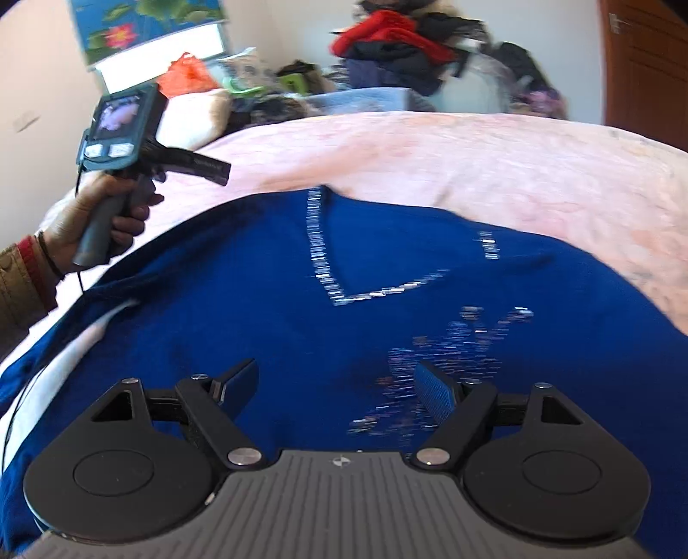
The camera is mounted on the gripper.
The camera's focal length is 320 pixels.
Please tell me the depth of the point at <453, 101> as seen from the camera. Report lengths in inches.
55.1
How far from the camera would you say the point at <326, 357> is in inches?
6.7
How far from the camera would you say the point at <376, 355> is in inches?
6.5
What's the z-distance of the point at <496, 354> from the camera in inches?
5.7
How far is the point at <391, 135> from where the picture was taken in inches?
16.7
How far are the point at <453, 101> and the point at <326, 357> from each other in inches?
67.4
